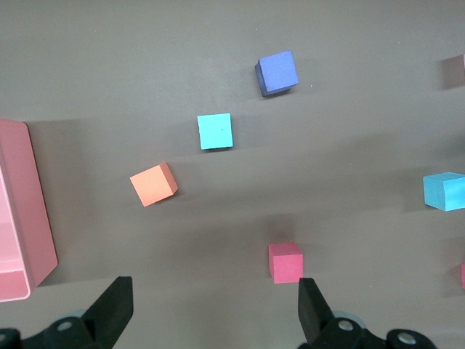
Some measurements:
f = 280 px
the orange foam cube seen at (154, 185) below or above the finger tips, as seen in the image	Above.
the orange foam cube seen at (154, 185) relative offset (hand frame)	Left by 13.6 cm; up by 1.8 cm; forward by 34.9 cm.
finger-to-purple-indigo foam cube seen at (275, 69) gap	41.9 cm.
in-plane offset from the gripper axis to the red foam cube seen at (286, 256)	Right by 11.0 cm; down by 12.3 cm.
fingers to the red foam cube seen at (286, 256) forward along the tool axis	37.3 cm.
